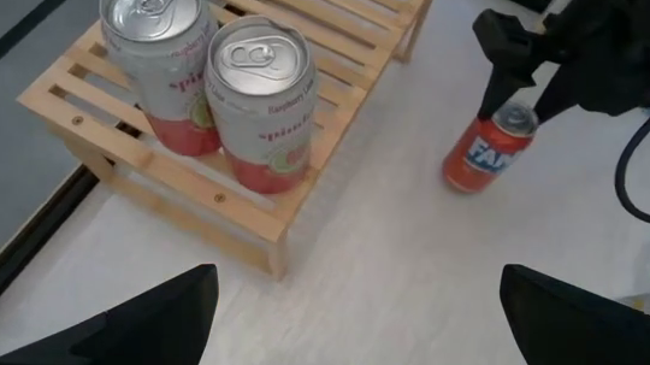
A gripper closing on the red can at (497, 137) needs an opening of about 60 mm.
